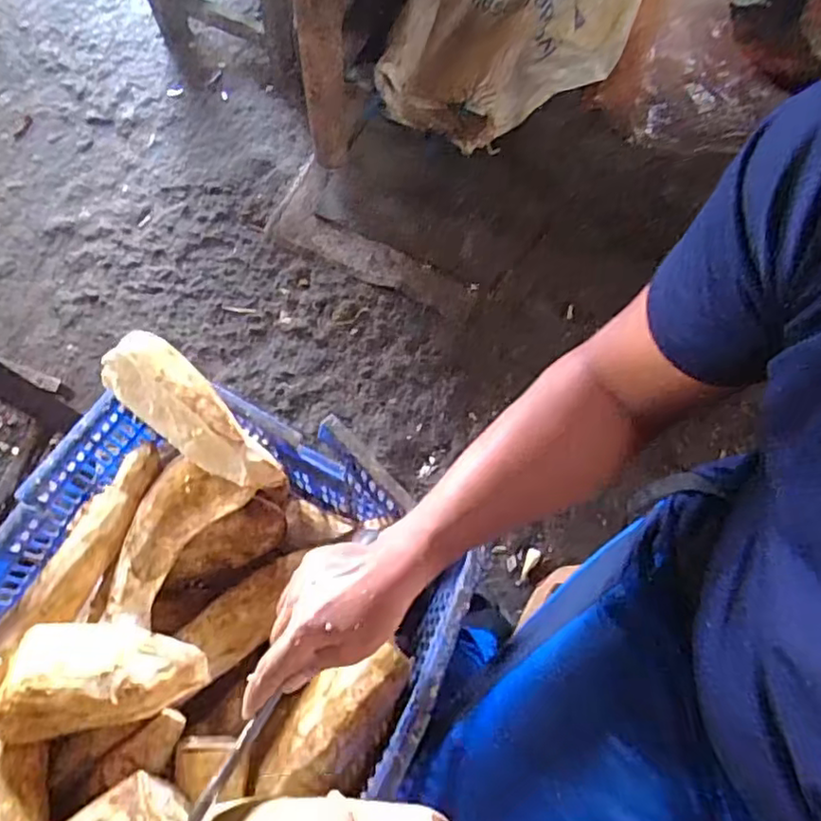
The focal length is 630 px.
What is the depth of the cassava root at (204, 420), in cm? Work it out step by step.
Edge pixels: (118, 342), (277, 488)
Real size ≈ 21.5 cm
Size in the image = √((277 − 118)² + (488 − 342)²) = 216 px
Distance from the camera = focal length × real size / size in the image = 630 × 21.5 / 216 = 62.7 cm
